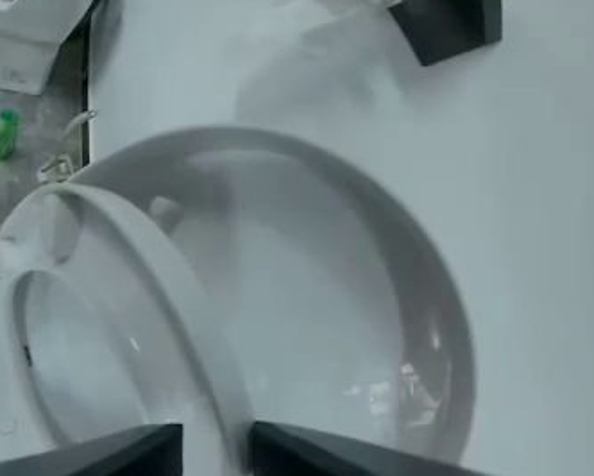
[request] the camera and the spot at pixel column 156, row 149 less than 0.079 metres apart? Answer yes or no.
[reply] No
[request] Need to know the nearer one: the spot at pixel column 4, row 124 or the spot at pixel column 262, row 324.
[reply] The spot at pixel column 262, row 324
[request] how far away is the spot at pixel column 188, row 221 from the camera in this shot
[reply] ~0.174 metres
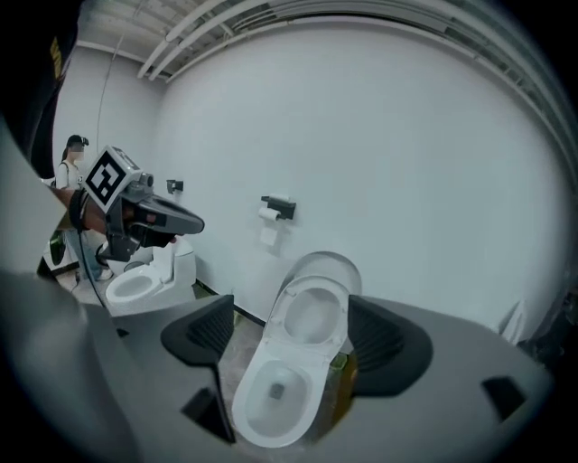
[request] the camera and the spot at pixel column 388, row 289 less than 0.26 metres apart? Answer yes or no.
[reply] No
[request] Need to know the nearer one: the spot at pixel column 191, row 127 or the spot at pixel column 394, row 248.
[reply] The spot at pixel column 394, row 248
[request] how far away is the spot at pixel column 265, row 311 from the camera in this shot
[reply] ~0.993 metres
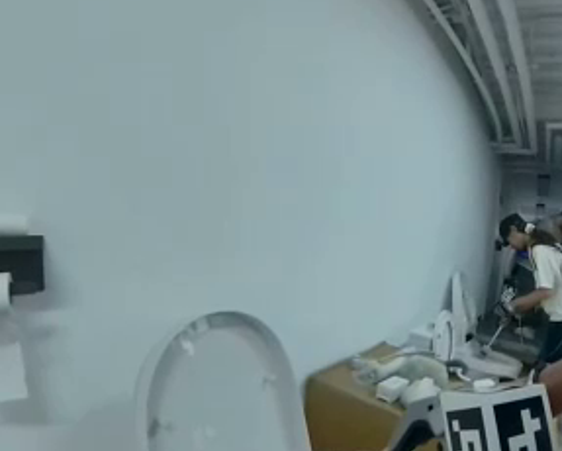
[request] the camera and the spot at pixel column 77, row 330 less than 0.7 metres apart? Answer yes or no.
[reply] Yes
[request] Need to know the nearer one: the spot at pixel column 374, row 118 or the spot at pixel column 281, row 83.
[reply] The spot at pixel column 281, row 83
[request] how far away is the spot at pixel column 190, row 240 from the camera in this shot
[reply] ~0.657 metres
